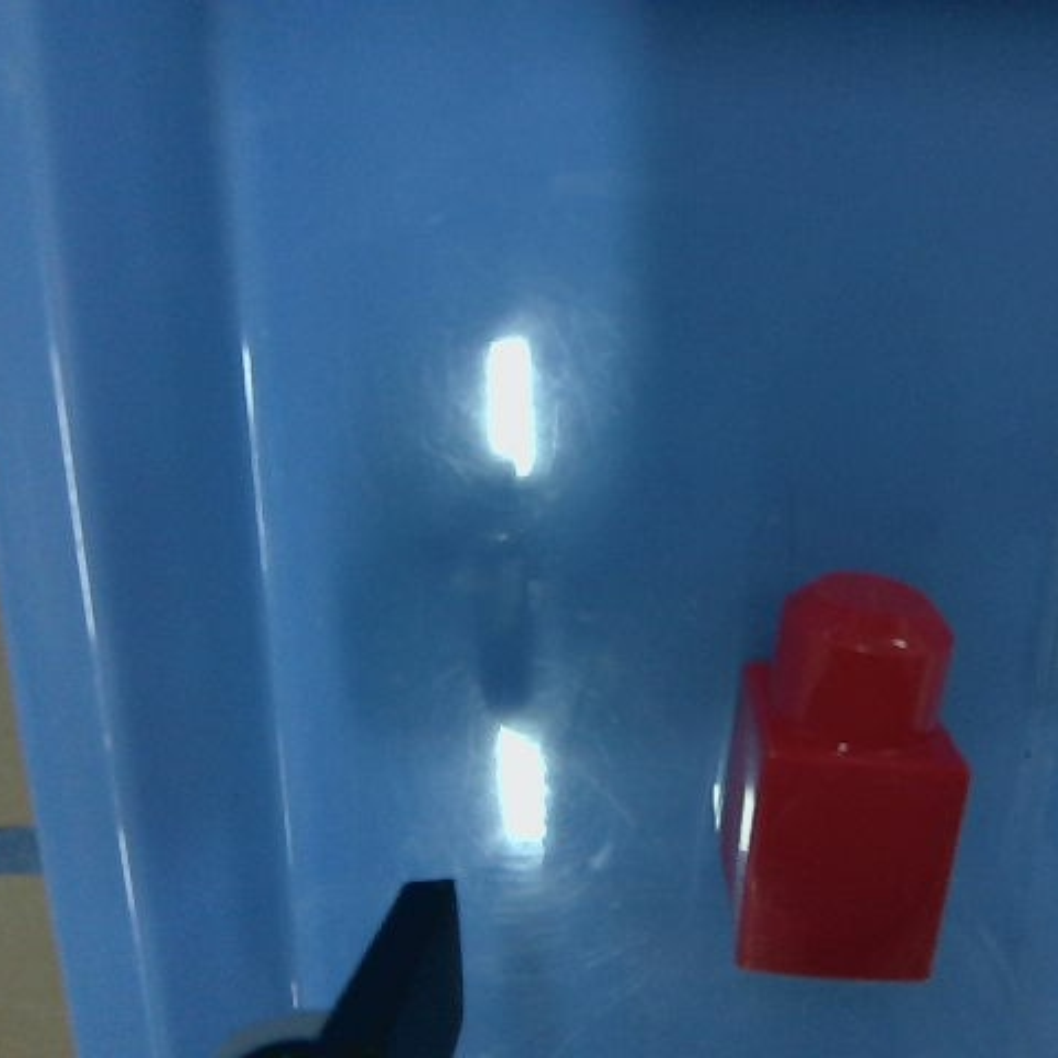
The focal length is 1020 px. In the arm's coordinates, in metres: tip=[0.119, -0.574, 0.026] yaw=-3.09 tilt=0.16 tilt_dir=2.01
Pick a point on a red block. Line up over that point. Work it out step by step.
Red block: at (847, 772)
Where the gripper would land: (764, 899)
Error right in the picture ≈ 0.012 m
Error up in the picture ≈ 0.023 m
Picture right, in the arm's axes = (cos(yaw), sin(yaw)) = (cos(-3.09), sin(-3.09)) = (-0.999, -0.052)
Picture up, in the arm's axes = (-sin(yaw), cos(yaw)) = (0.052, -0.999)
Move = error right * picture right + error up * picture up = 0.012 * (-0.999, -0.052) + 0.023 * (0.052, -0.999) = (-0.011, -0.024) m
Target = tip + move = (0.119, -0.574) + (-0.011, -0.024) = (0.108, -0.598) m
Length of the move = sqrt((-0.011)^2 + (-0.024)^2) = 0.026 m
Already lined up (within 0.02 m)? 0.026 >= 0.02, so no
